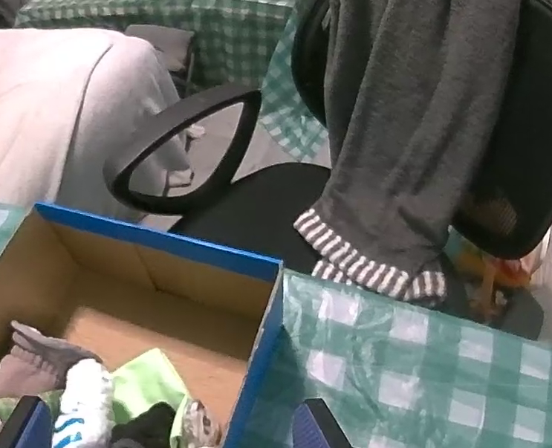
[request] Is point column 250, row 414 nearer to the point the photo was taken from than point column 536, row 256?
[reply] Yes.
[request] What distance separates point column 354, row 237 from the camera?
[reply] 71.4 centimeters.
[request] the depth at point column 249, row 81?
[reply] 162.0 centimeters.
